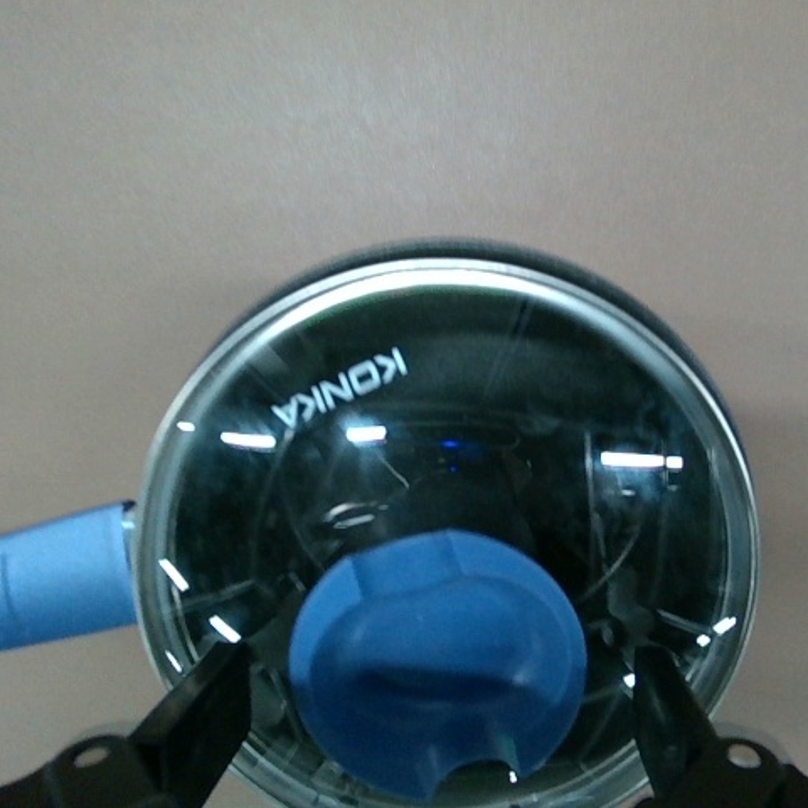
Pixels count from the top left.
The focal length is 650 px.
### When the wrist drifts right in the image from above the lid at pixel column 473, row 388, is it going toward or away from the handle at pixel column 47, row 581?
Away from

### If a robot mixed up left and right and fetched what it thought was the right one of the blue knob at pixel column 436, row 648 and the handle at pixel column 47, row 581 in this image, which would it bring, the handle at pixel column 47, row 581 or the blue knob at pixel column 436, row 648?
The handle

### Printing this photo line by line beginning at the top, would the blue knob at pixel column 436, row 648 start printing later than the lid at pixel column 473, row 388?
Yes

